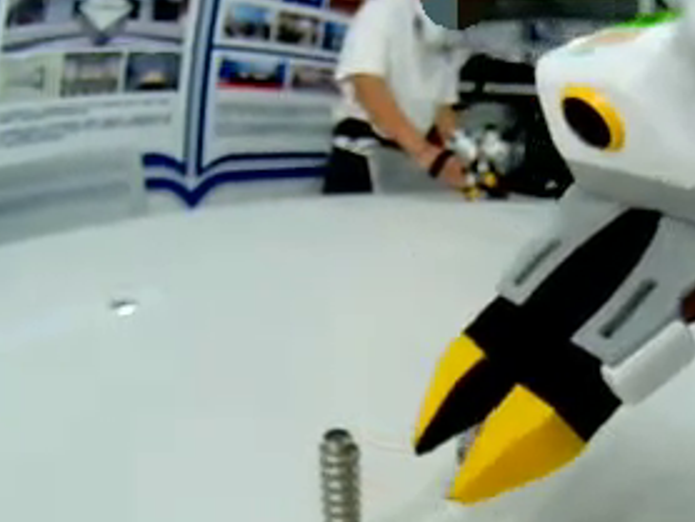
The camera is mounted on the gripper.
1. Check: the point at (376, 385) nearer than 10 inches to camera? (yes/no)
No.
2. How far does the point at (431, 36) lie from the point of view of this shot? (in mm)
~1482 millimeters.
